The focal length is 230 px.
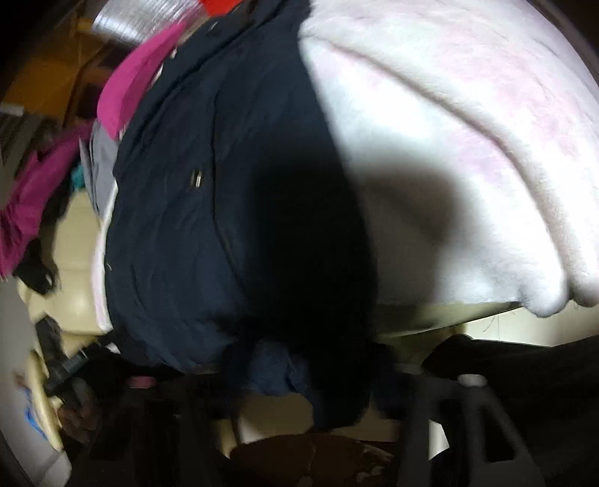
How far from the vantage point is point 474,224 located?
62 millimetres

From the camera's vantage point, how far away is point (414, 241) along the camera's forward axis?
79mm

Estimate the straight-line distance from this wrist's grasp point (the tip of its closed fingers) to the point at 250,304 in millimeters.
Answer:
36

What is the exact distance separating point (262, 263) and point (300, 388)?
61mm

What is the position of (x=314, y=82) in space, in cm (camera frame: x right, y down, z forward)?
(0.6, -9.3, 9.2)

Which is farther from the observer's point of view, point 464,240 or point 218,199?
point 218,199

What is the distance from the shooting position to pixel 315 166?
0.093 m

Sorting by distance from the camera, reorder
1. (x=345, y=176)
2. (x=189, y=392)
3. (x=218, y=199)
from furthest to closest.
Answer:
(x=218, y=199) → (x=345, y=176) → (x=189, y=392)

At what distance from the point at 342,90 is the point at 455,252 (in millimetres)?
87

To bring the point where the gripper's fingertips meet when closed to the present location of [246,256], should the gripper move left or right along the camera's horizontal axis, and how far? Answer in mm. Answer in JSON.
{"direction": "left", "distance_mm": 28}

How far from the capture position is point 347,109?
0.083 meters

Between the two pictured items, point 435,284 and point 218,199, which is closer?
point 435,284

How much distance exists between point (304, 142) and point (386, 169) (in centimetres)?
4.1

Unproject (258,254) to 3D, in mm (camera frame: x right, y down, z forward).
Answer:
(-20, -4, 104)

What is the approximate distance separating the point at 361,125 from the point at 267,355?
4.23 inches

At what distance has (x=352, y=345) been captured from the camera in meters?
0.088

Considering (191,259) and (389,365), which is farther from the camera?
(191,259)

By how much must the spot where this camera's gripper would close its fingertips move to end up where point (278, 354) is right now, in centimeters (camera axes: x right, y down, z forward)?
(-1.2, 0.5, -3.1)

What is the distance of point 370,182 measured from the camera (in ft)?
0.272

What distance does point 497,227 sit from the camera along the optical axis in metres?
0.056

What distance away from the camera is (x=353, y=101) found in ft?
0.268

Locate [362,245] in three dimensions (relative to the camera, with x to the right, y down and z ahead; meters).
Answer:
(0.024, -0.007, 0.088)

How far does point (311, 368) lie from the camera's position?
94mm

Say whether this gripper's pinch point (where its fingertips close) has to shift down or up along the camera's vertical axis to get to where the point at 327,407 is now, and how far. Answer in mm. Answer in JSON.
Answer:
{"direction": "down", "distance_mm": 31}

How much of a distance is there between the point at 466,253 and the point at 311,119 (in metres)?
0.088

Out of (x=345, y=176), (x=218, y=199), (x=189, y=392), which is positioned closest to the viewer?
(x=189, y=392)

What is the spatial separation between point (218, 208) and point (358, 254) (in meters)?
0.076
